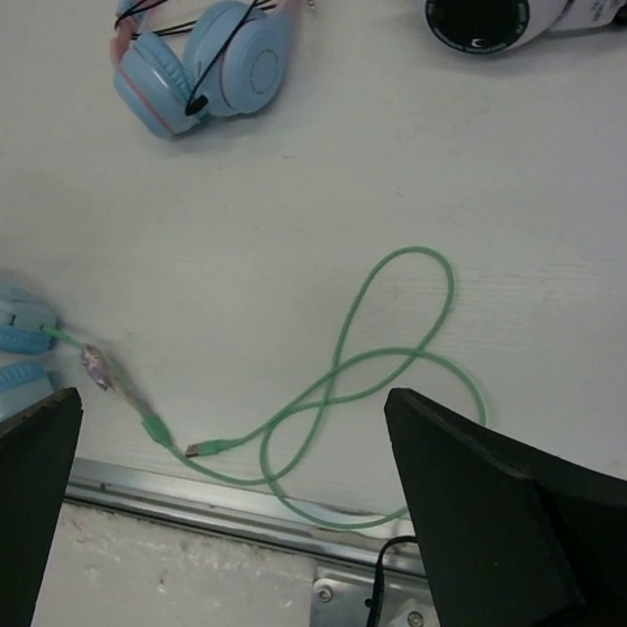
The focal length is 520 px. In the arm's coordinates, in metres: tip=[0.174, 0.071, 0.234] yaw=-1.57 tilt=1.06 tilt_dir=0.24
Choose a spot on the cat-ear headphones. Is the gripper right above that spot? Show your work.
Cat-ear headphones: at (473, 26)
Going straight down, the gripper lands at: (366, 401)
Offset right in the image ≈ 0.090 m
Offset up in the image ≈ 0.244 m
Image right, in the arm's axes = (cos(yaw), sin(yaw)) = (cos(-1.57), sin(-1.57)) = (0.001, -1.000)
Image up, in the arm's axes = (-sin(yaw), cos(yaw)) = (1.000, 0.001)
Move = offset right × image right + offset up × image up = 0.090 × (0.001, -1.000) + 0.244 × (1.000, 0.001) = (0.244, -0.090) m
New position = tip + move = (0.174, 0.071) + (0.244, -0.090) = (0.418, -0.019) m
Distance to move = √(0.244² + (-0.090)²) = 0.260 m
Lined up (within 0.02 m)? 0.260 ≥ 0.02, so no
